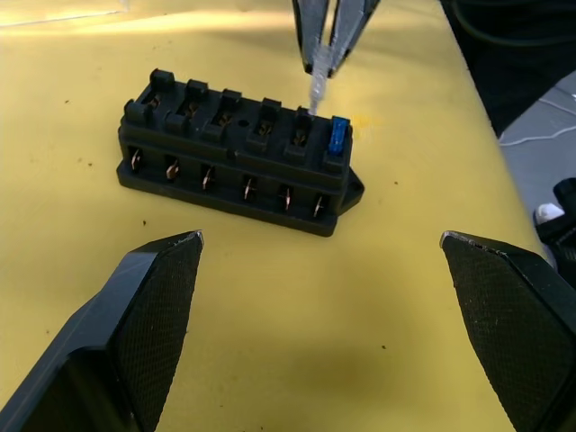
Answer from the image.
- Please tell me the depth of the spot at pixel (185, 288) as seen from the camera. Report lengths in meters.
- About 0.091 m
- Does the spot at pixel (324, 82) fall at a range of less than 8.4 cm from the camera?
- No
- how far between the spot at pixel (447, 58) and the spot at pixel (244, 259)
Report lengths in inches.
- About 9.0 in
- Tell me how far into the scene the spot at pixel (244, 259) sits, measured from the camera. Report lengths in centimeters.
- About 14.6 cm
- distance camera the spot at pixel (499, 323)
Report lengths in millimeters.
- About 75 mm
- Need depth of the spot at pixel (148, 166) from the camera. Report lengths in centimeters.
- About 15.2 cm
